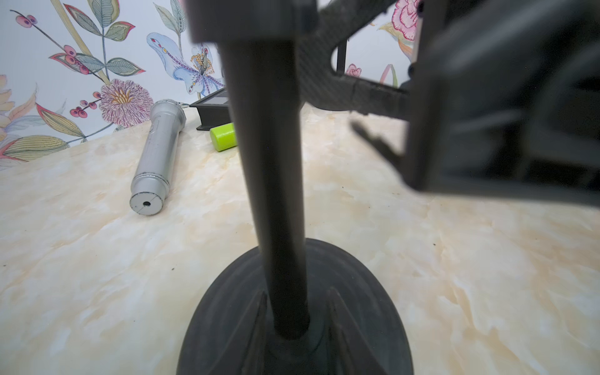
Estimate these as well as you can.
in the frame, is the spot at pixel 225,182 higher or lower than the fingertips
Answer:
higher
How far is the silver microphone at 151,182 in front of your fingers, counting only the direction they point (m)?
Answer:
0.114 m
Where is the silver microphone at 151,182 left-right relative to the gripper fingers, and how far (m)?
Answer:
left by 0.137 m
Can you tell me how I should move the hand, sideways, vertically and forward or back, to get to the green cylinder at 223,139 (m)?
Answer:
left by 0.100 m; up by 0.007 m; forward by 0.218 m
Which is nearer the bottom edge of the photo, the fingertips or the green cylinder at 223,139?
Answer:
the fingertips
